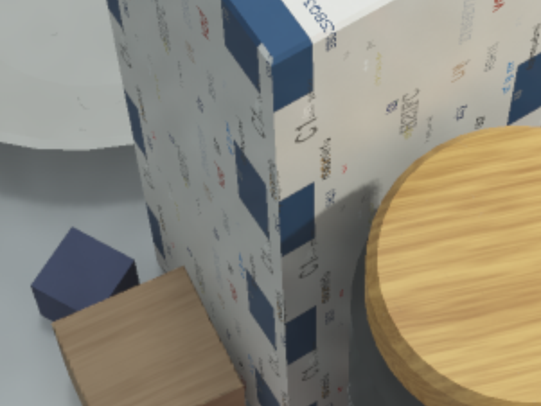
The jar at pixel [504, 356] appears at a camera distance of 12 inches.
The cube at pixel [153, 378] appears at a camera distance of 17 inches.
Relative to the camera, point [169, 281] sits at a depth of 18 inches.
The range offset of point [90, 33] beyond point [187, 238] is 3 inches.
The segment joining the cube at pixel [153, 378] and the jar at pixel [504, 356] has a length of 6 inches.
Given point [268, 124] and point [274, 331], the farther one from the lens is point [274, 331].
Relative to the camera, point [117, 44] sits at a depth of 15 inches.
The range from the camera to point [230, 372] is 17 inches.
